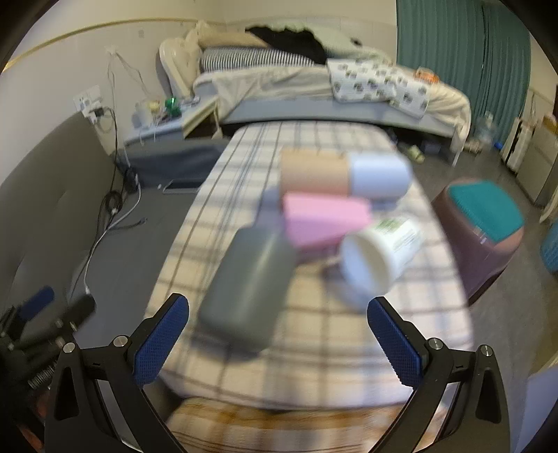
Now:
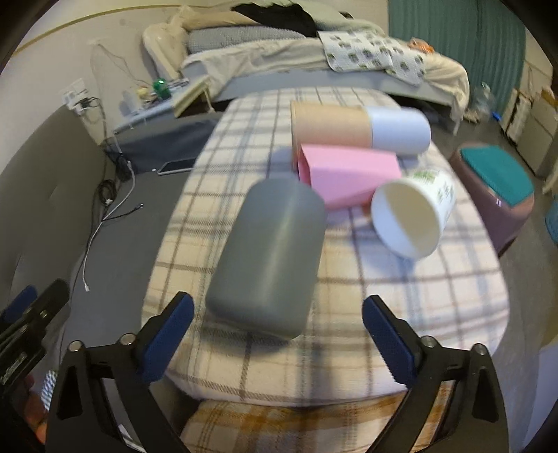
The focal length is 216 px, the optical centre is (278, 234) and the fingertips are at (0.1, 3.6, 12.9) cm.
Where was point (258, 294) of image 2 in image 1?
[237, 315]
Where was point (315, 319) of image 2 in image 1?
[283, 338]
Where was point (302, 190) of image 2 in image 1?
[277, 240]
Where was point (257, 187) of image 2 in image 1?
[242, 232]
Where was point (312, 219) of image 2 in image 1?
[283, 262]
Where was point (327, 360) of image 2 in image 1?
[290, 372]
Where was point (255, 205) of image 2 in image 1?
[239, 247]
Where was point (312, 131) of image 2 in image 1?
[297, 180]
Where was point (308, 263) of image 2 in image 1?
[277, 295]
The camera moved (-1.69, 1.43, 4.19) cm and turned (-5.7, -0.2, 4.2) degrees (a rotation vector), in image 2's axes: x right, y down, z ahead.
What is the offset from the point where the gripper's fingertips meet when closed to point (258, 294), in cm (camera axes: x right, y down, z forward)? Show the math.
Same point in image 1: (237, 315)
Lens distortion: too large to triangulate
Depth by eye ~ 11.3 cm
Right of the camera = (x - centre x) * depth / focal length = (258 - 278) * 11.3 / 216 = -1.0 cm
Down from the camera = (y - centre y) * depth / focal length = (294 - 234) * 11.3 / 216 = 3.1 cm
From the fingertips = (right, down, depth) - fingertips = (-1.0, 3.1, 11.3) - (0.1, 3.6, 12.9) = (-1.1, -0.5, -1.6) cm
Is that point where the fingertips would close? yes
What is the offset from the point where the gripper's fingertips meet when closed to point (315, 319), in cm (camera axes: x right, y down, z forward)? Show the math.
Same point in image 1: (283, 338)
Lens distortion: small
Corrected for the turn = (283, 338) rotated by (5.7, 0.2, -4.2) degrees = (290, 312)
Disparity in x = 290 - 315 = -25 px
Pixels from centre = 290 - 278 = 12 px
Depth = (focal length * move right - pixels from centre * move ahead) / disparity = (216 * (-1.69) - 12 * 4.19) / (-25) = (-365.04 - 50.28) / (-25) = -415.32 / (-25) = 16.6 cm
Right of the camera ~ 3.0 cm
Down from the camera ~ 6.9 cm
From the fingertips = (right, down, depth) - fingertips = (3.0, 6.9, 16.6) - (0.1, 3.6, 12.9) = (2.9, 3.3, 3.7) cm
Is that point where the fingertips would close? no
